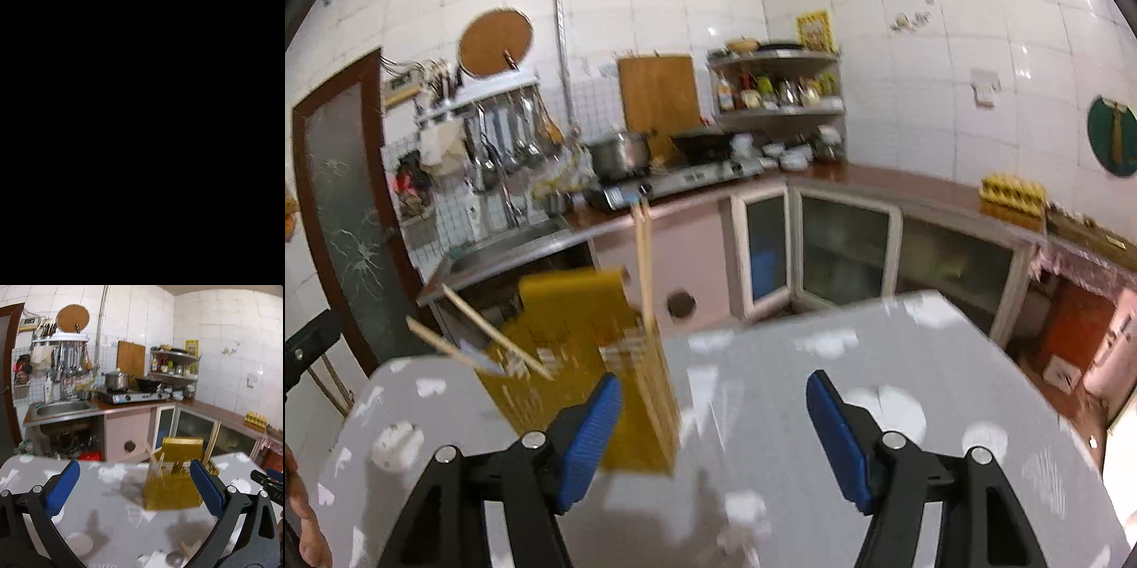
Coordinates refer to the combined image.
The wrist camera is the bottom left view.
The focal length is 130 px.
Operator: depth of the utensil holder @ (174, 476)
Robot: The depth is 0.8 ft.
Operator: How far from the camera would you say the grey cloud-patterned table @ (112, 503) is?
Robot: About 0.9 ft from the camera.
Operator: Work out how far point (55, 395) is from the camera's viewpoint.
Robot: Somewhere near 3.7 ft.
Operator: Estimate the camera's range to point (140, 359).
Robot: Approximately 5.4 ft.
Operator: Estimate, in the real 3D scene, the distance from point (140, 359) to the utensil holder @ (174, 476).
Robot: It's about 5.6 ft.
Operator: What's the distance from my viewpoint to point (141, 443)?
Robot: Estimated at 4.9 ft.
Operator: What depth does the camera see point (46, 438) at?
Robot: Around 4.0 ft.
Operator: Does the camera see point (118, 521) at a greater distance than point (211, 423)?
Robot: No.
